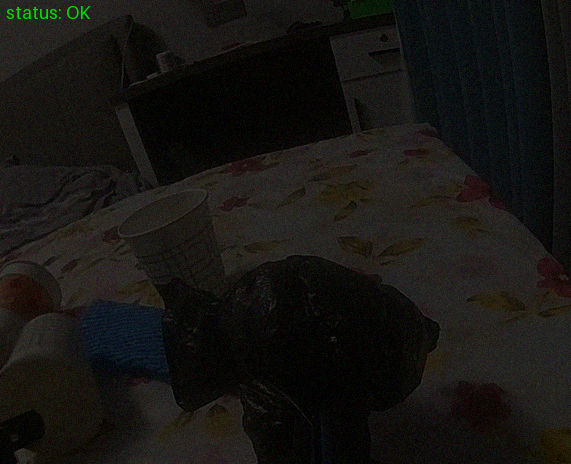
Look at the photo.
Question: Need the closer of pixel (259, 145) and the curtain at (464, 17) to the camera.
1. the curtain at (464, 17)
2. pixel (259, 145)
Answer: 1. the curtain at (464, 17)

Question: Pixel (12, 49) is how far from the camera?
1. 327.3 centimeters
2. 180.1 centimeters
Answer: 2. 180.1 centimeters

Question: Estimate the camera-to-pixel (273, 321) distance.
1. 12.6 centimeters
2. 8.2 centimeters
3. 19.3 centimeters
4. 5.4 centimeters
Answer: 1. 12.6 centimeters

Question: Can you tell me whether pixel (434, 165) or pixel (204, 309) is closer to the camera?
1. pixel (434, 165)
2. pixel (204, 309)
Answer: 2. pixel (204, 309)

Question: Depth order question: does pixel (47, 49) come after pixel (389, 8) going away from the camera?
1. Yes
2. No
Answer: 1. Yes

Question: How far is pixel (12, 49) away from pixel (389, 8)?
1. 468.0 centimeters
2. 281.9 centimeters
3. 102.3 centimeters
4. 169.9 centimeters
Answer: 4. 169.9 centimeters

